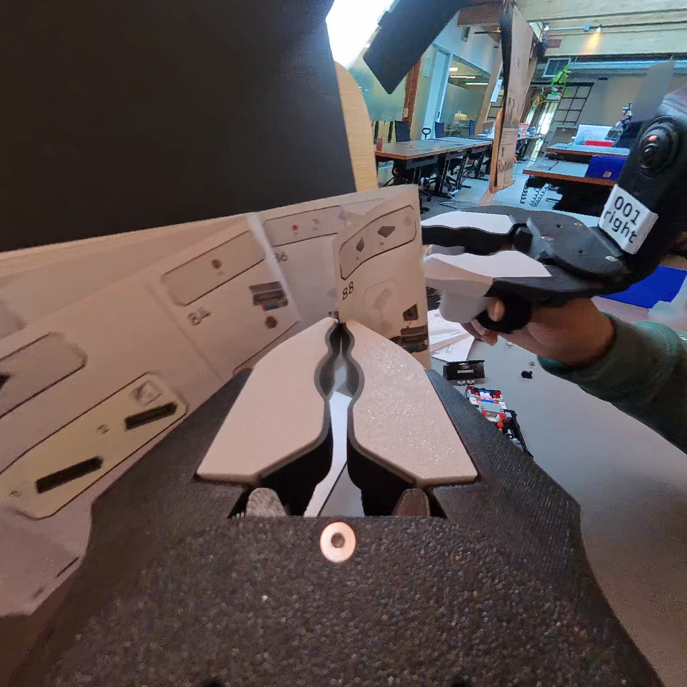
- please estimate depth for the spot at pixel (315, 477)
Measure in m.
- About 0.07 m.
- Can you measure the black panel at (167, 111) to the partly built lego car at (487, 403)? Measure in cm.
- Straight line: 44 cm.
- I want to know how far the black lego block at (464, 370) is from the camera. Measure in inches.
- Its depth is about 18 in.
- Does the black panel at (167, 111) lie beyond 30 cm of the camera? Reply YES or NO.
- NO
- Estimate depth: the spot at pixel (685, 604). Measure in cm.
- Close to 26 cm.
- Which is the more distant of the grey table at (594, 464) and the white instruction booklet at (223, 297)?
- The grey table is further.
